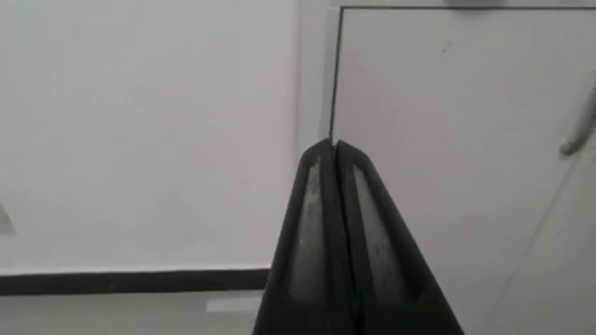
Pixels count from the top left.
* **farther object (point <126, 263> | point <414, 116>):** point <126, 263>
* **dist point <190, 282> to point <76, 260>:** 19.9cm
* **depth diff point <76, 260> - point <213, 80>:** 20.0cm
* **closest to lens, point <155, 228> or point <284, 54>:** point <284, 54>
